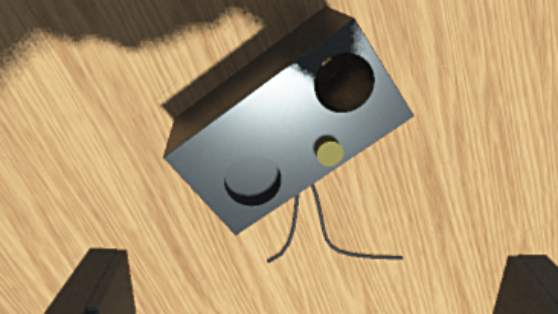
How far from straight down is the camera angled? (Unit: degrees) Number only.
25
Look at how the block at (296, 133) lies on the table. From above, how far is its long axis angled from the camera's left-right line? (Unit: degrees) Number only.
35
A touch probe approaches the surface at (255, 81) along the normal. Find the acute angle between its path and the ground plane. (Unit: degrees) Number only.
1
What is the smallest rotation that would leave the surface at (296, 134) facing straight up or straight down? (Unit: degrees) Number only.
0
